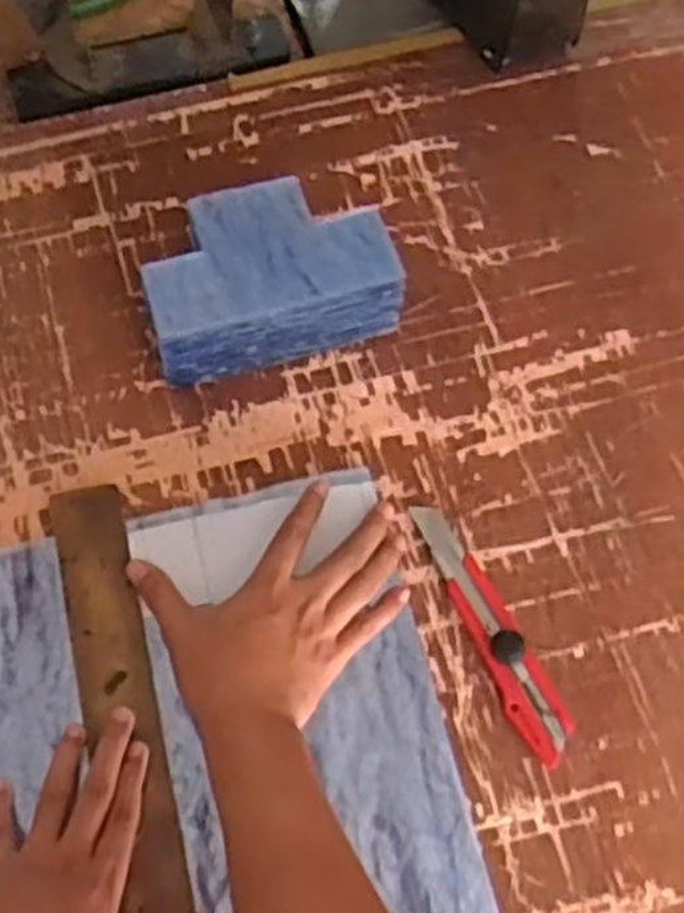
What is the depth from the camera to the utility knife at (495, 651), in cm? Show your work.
Edges: (416, 507), (558, 765)
Actual size across the line of sight ≈ 18.8 cm
Size in the image = √((558 - 416)² + (765 - 507)²) = 294 px
Focal length ≈ 930 px
Depth = focal length × actual size / size in the image = 930 × 18.8 / 294 = 59.5 cm
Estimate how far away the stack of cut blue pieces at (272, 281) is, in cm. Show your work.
Edges: (146, 306), (393, 244)
Actual size across the line of sight ≈ 18.3 cm
Size in the image = √((393 - 146)² + (306 - 244)²) = 255 px
Depth = focal length × actual size / size in the image = 930 × 18.3 / 255 = 66.7 cm
